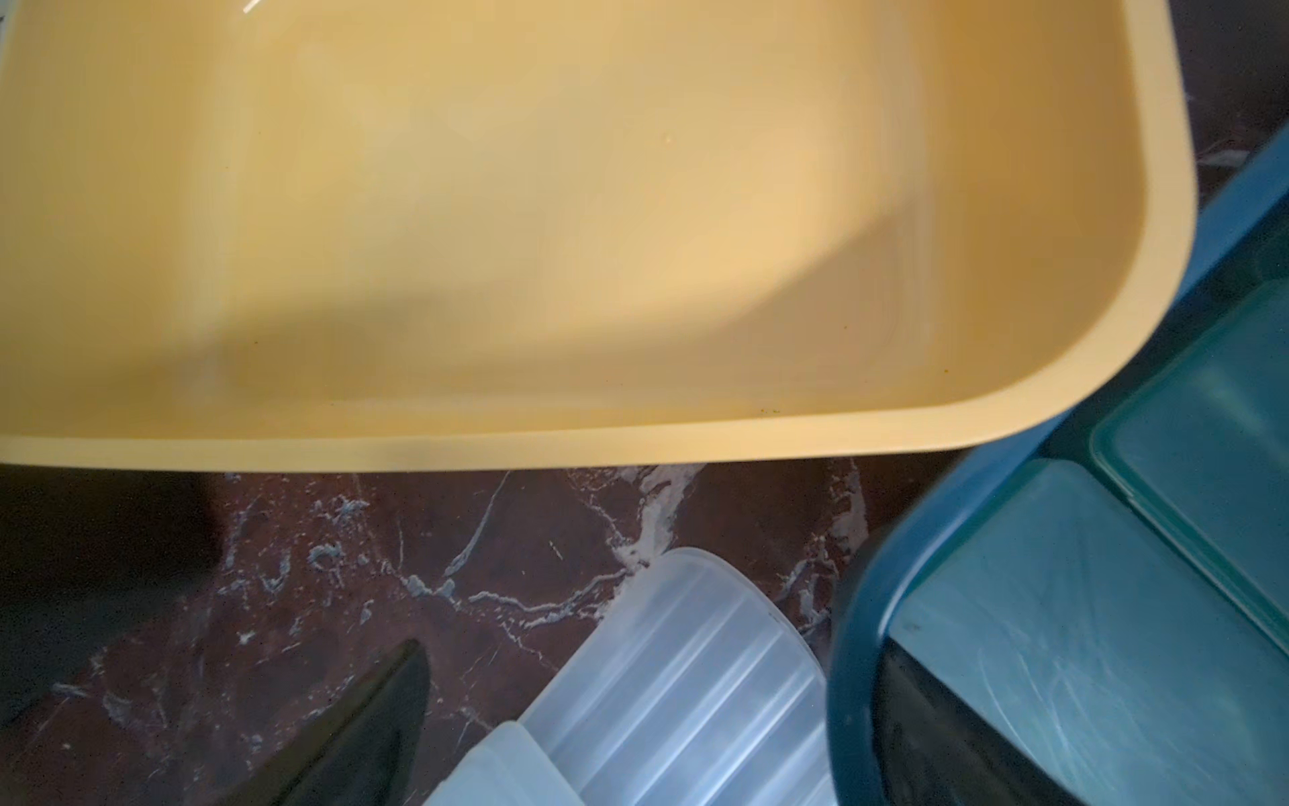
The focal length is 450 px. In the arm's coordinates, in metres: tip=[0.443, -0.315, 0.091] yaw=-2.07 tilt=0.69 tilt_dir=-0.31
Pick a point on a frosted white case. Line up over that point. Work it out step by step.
Frosted white case: pixel (683, 670)
Going straight down, the gripper lands at: (669, 601)
Offset right in the picture ~ 0.004 m
Offset up in the picture ~ -0.020 m
Picture right, in the arm's axes = (cos(yaw), sin(yaw)) = (cos(-2.07), sin(-2.07)) = (-0.479, -0.878)
Picture up, in the arm's axes = (-sin(yaw), cos(yaw)) = (0.878, -0.479)
Move = offset right * picture right + offset up * picture up = 0.004 * (-0.479, -0.878) + (-0.020) * (0.878, -0.479) = (-0.019, 0.006) m
Target = tip + move = (0.443, -0.315) + (-0.019, 0.006) = (0.424, -0.309) m
Distance to move = sqrt((-0.019)**2 + 0.006**2) = 0.01992 m
Lined up before the move (within 0.02 m)? 0.01992 < 0.02, so yes
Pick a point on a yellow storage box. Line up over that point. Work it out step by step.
Yellow storage box: pixel (556, 211)
Going straight down, the gripper lands at: (669, 601)
Offset right in the picture ~ -0.045 m
Offset up in the picture ~ 0.142 m
Picture right, in the arm's axes = (cos(yaw), sin(yaw)) = (cos(-2.07), sin(-2.07)) = (-0.479, -0.878)
Picture up, in the arm's axes = (-sin(yaw), cos(yaw)) = (0.878, -0.479)
Move = offset right * picture right + offset up * picture up = -0.045 * (-0.479, -0.878) + 0.142 * (0.878, -0.479) = (0.146, -0.029) m
Target = tip + move = (0.443, -0.315) + (0.146, -0.029) = (0.589, -0.344) m
Distance to move = sqrt(0.146**2 + (-0.029)**2) = 0.149 m
Lined up before the move (within 0.02 m)? 0.149 >= 0.02, so no
